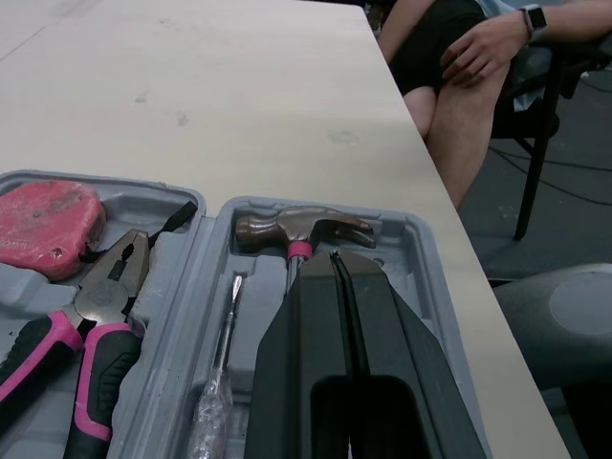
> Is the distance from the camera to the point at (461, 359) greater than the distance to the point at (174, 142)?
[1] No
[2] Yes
[1] No
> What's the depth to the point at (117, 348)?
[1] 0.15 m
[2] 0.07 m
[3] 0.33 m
[1] 0.15 m
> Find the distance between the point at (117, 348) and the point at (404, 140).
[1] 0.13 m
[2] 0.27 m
[2] 0.27 m
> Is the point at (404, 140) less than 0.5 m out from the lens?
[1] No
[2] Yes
[2] Yes
